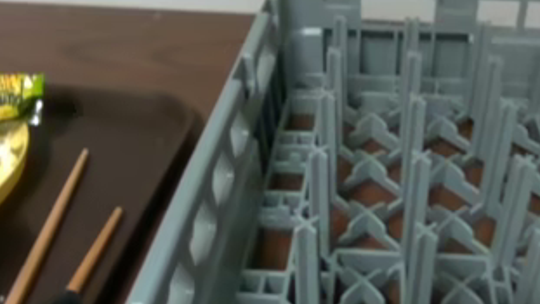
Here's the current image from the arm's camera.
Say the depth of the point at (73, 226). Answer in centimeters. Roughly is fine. 38 centimeters.
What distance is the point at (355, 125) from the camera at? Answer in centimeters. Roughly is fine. The camera is 44 centimeters from the point at (355, 125).
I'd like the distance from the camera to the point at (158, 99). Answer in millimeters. It's about 493 millimeters away.
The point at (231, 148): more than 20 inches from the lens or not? no
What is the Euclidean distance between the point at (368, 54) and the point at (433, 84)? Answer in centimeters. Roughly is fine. I get 6 centimeters.
